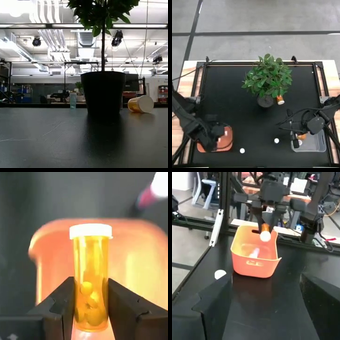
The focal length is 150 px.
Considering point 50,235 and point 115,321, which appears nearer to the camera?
point 115,321

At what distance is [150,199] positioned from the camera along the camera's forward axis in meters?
0.21

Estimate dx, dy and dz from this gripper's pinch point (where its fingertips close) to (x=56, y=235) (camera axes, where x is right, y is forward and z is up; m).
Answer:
(-0.036, 0.059, 0.043)

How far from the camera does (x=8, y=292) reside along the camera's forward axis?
22.7 cm

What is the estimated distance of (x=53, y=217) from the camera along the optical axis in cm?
24.0

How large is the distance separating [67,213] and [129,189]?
11.1cm

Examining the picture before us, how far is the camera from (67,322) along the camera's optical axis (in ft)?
0.22

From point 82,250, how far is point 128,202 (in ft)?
0.65

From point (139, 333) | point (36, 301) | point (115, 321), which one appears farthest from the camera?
point (36, 301)

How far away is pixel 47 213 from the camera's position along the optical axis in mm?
239

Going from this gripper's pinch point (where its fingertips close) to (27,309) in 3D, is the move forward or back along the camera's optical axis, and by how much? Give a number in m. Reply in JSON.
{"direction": "forward", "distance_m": 0.120}

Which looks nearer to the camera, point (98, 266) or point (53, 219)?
point (98, 266)

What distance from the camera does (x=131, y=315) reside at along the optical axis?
6.4 cm

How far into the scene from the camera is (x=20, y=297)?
0.750ft

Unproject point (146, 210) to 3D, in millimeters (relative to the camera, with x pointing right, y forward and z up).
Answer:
(103, 254, 76)

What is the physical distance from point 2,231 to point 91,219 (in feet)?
0.47

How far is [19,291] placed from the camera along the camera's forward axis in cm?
22.9

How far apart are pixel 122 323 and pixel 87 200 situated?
21.2 cm

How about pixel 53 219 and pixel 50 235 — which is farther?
pixel 53 219

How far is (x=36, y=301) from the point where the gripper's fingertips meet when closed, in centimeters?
15.7

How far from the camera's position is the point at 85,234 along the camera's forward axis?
3.44 inches

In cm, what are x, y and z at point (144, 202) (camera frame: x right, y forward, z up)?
(9.1, 23.0, 7.9)

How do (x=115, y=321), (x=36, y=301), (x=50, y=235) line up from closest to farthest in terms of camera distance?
(x=115, y=321)
(x=50, y=235)
(x=36, y=301)

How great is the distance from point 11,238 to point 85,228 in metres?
0.18

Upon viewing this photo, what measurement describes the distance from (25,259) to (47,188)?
119 mm

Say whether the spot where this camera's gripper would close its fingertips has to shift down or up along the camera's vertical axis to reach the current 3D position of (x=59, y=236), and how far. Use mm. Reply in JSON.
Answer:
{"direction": "up", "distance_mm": 43}

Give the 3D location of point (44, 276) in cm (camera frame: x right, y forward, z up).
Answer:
(-4.9, 18.7, -2.5)
